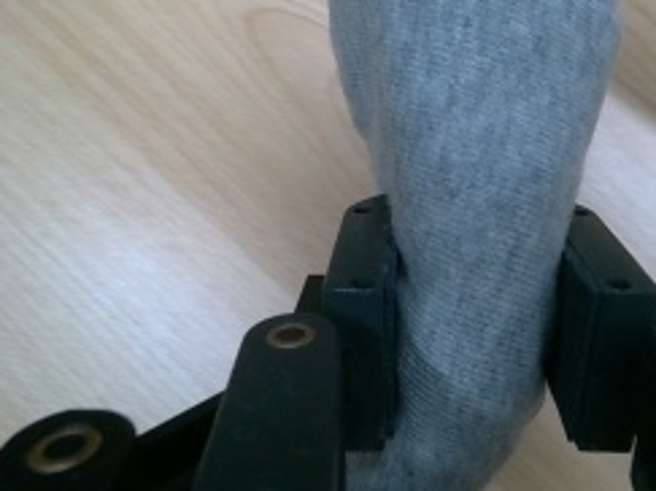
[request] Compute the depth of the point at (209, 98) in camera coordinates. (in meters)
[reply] I'd say 0.153 m.
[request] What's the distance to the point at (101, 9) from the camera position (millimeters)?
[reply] Maybe 163 mm.
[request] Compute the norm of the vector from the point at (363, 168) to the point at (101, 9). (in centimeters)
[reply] It's about 8.4 cm.
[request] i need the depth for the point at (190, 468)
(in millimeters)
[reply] Roughly 70 mm from the viewpoint.
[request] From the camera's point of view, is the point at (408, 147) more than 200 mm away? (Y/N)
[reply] N
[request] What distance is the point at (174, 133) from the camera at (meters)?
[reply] About 0.154 m.
